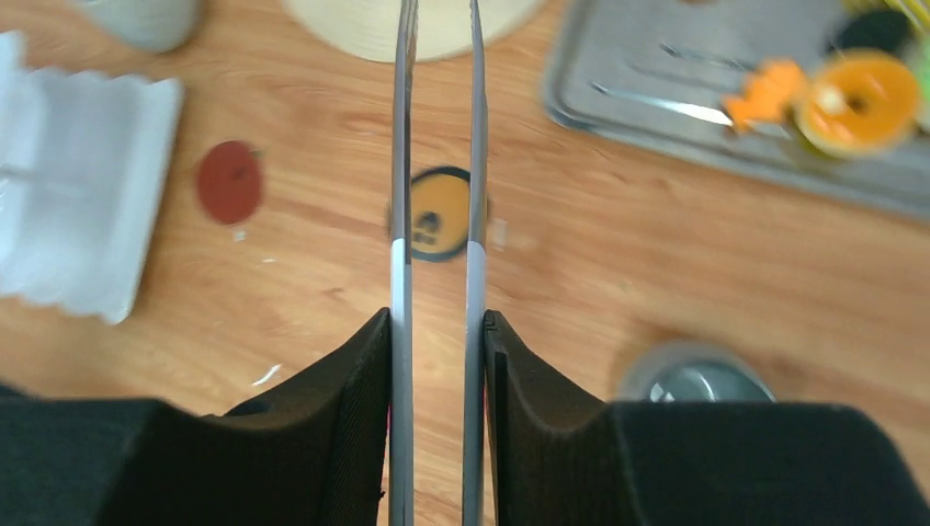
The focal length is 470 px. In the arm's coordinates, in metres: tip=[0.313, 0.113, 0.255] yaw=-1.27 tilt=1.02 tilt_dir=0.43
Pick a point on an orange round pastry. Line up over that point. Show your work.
Orange round pastry: at (857, 109)
Spot straight below the gripper: (518, 323)
Gap right in the picture ≈ 0.240 m
Gap up in the picture ≈ 0.145 m
Picture right, in the arm's axes = (cos(yaw), sin(yaw)) = (cos(-1.27), sin(-1.27)) = (0.296, -0.955)
Picture up, in the arm's axes = (-sin(yaw), cos(yaw)) = (0.955, 0.296)
Move = gap right × picture right + gap up × picture up = 0.240 × (0.296, -0.955) + 0.145 × (0.955, 0.296) = (0.210, -0.186) m
Target = tip + move = (0.313, 0.113) + (0.210, -0.186) = (0.523, -0.073) m
Distance to move = √(0.210² + (-0.186)²) = 0.281 m
Lined up before the move (within 0.02 m)? 0.281 ≥ 0.02, so no
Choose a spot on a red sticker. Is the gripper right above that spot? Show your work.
Red sticker: at (230, 172)
Spot straight below the gripper: (518, 323)
Gap right in the picture ≈ -0.280 m
Gap up in the picture ≈ 0.148 m
Picture right, in the arm's axes = (cos(yaw), sin(yaw)) = (cos(-1.27), sin(-1.27)) = (0.296, -0.955)
Picture up, in the arm's axes = (-sin(yaw), cos(yaw)) = (0.955, 0.296)
Move = gap right × picture right + gap up × picture up = -0.280 × (0.296, -0.955) + 0.148 × (0.955, 0.296) = (0.058, 0.311) m
Target = tip + move = (0.313, 0.113) + (0.058, 0.311) = (0.371, 0.424) m
Distance to move = √(0.058² + 0.311²) = 0.316 m
Lined up (within 0.02 m)? 0.316 ≥ 0.02, so no
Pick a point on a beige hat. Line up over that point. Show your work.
Beige hat: at (353, 22)
Spot straight below the gripper: (518, 323)
Gap right in the picture ≈ -0.147 m
Gap up in the picture ≈ 0.281 m
Picture right, in the arm's axes = (cos(yaw), sin(yaw)) = (cos(-1.27), sin(-1.27)) = (0.296, -0.955)
Picture up, in the arm's axes = (-sin(yaw), cos(yaw)) = (0.955, 0.296)
Move = gap right × picture right + gap up × picture up = -0.147 × (0.296, -0.955) + 0.281 × (0.955, 0.296) = (0.225, 0.224) m
Target = tip + move = (0.313, 0.113) + (0.225, 0.224) = (0.538, 0.337) m
Distance to move = √(0.225² + 0.224²) = 0.317 m
Lined up before the move (within 0.02 m)? 0.317 ≥ 0.02, so no
